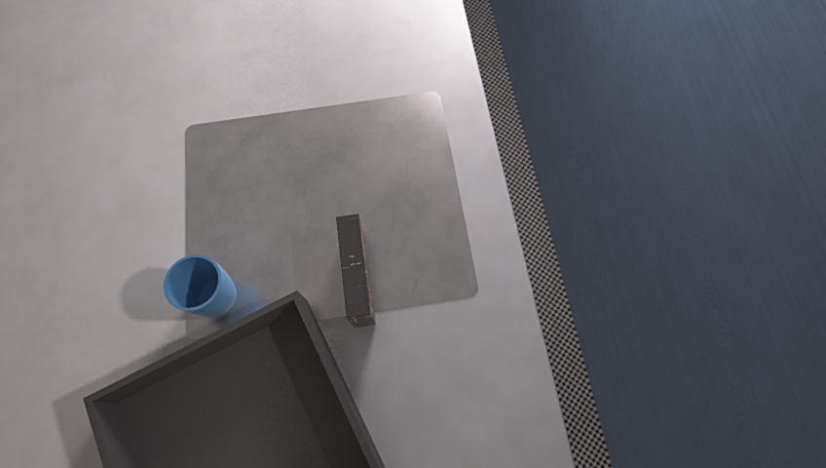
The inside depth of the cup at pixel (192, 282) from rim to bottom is 6.3 cm.
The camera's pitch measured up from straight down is 19 deg.
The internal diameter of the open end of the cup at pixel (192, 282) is 5.2 cm.
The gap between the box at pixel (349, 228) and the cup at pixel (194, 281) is 11.8 cm.
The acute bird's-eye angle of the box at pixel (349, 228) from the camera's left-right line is 82 deg.
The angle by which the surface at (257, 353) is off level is 0 deg.
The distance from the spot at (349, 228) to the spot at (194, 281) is 18.2 cm.
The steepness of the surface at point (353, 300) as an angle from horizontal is 0 deg.
